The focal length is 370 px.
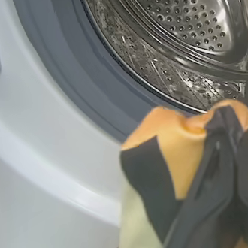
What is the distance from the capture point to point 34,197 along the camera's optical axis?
0.373 m

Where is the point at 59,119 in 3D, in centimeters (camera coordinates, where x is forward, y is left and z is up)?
(33.3, 4.9, 0.4)

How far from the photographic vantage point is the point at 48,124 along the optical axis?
0.338 m

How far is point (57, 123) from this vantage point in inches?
13.22

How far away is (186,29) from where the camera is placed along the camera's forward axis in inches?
21.67

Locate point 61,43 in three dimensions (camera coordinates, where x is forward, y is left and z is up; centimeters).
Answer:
(28.5, 4.3, 5.7)

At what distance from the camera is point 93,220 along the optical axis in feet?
1.240

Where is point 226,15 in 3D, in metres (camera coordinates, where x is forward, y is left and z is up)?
(0.535, -0.147, 0.161)

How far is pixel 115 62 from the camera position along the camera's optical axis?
0.337 metres

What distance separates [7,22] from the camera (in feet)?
0.932

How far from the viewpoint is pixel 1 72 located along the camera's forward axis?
313 millimetres

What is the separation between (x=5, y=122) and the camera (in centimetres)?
34.2
